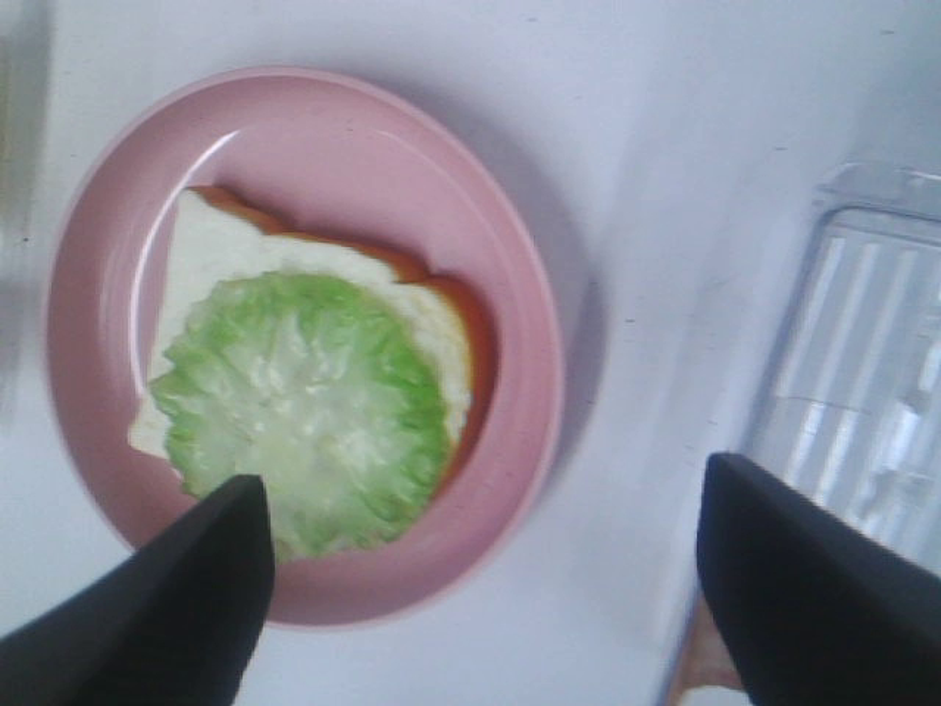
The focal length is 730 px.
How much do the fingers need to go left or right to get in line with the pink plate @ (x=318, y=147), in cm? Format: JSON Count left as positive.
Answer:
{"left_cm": 5.3}
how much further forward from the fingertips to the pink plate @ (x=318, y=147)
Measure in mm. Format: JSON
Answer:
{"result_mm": 181}
